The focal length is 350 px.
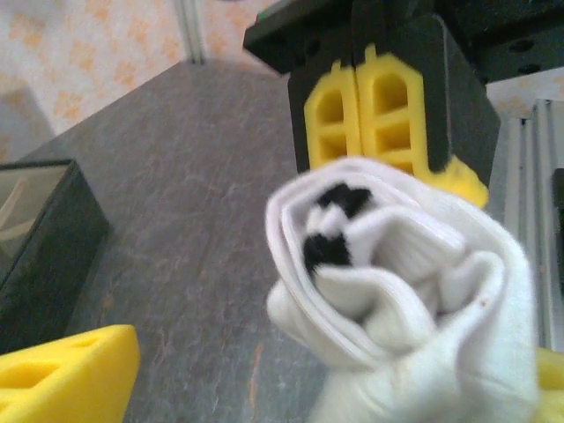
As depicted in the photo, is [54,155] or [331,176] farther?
[54,155]

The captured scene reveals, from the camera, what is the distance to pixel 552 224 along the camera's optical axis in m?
0.400

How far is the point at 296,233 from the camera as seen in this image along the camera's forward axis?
8.3 centimetres

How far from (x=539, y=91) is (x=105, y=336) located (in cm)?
75.0

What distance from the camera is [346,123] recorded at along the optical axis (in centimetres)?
10.5

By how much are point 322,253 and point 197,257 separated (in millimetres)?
340

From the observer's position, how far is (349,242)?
0.070 metres

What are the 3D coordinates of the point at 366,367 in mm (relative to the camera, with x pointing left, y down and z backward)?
(-18, 31, -69)

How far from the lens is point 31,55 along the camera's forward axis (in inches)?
21.38

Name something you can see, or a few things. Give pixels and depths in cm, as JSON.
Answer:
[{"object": "roll", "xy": [396, 282], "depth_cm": 6.6}]

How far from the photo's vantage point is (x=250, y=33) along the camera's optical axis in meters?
0.132

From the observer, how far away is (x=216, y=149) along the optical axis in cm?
55.0

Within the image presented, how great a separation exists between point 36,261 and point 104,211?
174mm

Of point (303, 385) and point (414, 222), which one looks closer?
point (414, 222)

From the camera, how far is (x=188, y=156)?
0.540 metres

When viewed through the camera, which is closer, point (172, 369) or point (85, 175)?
point (172, 369)

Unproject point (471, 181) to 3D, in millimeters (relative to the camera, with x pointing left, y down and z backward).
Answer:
(-55, -9, -98)

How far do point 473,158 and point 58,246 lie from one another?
0.352 metres
